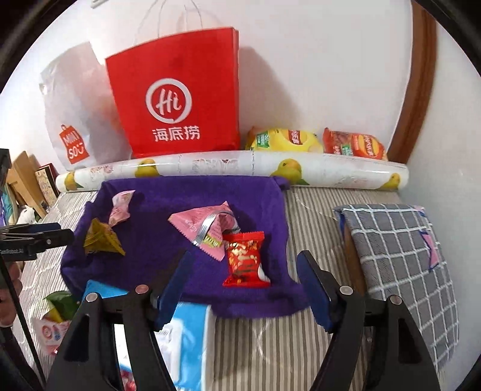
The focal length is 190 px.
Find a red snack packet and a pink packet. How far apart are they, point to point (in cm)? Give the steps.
Red snack packet: pixel (246, 270), depth ≈ 20.3 cm
Pink packet: pixel (119, 213), depth ≈ 26.5 cm
Offset across the image ≈ 22.4 cm
Depth offset = 26.5 − 20.3 = 6.2 cm
Total distance = √(offset across the image² + depth offset²) = √(22.4² + 6.2²) = 23.2 cm
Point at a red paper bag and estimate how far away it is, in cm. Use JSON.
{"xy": [176, 86], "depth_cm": 23.6}
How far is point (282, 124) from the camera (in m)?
0.412
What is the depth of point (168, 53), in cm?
19.2
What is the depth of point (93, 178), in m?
0.298
